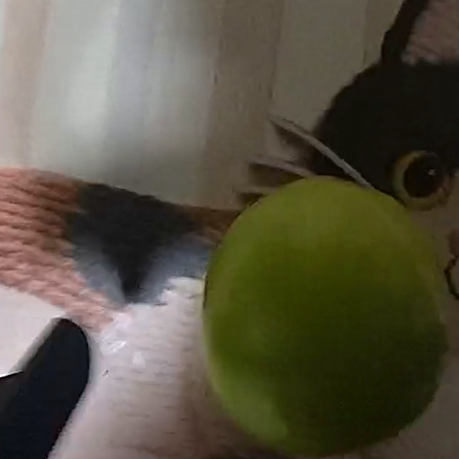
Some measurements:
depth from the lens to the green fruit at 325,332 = 10 centimeters
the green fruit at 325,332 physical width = 5 centimeters
